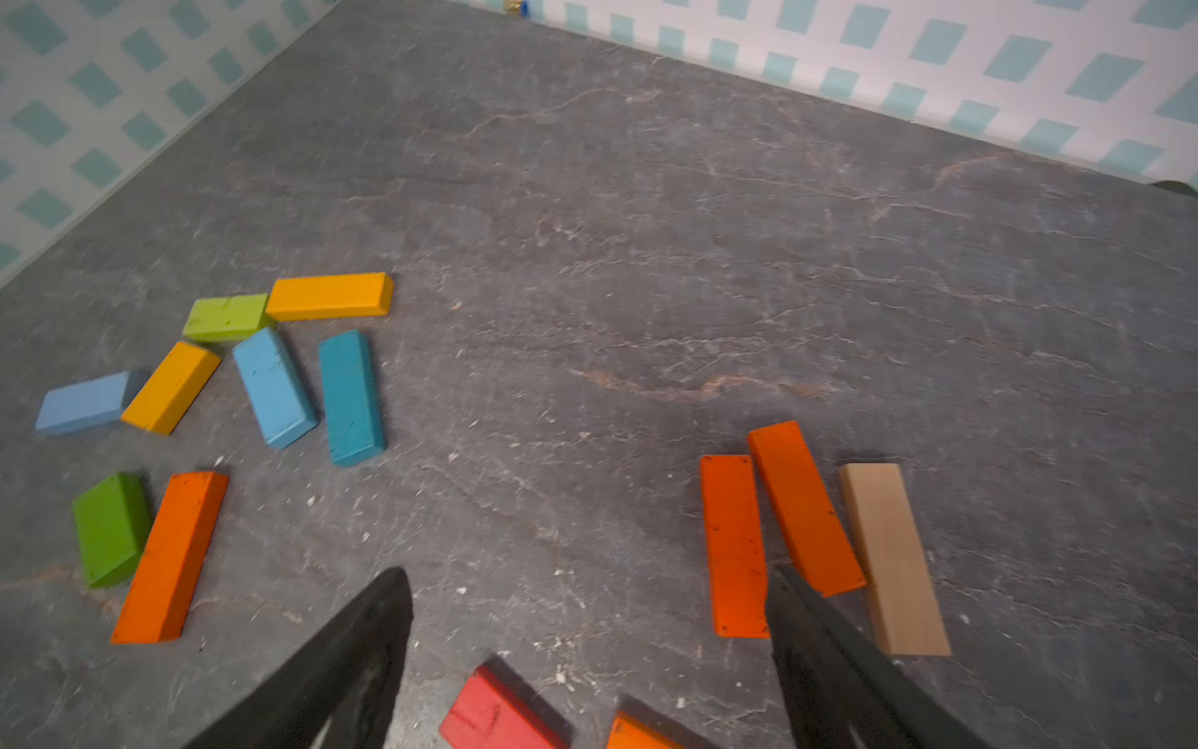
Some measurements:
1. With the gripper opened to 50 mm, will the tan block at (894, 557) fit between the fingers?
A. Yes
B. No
A. Yes
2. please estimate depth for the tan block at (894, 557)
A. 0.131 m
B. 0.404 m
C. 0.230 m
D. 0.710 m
C. 0.230 m
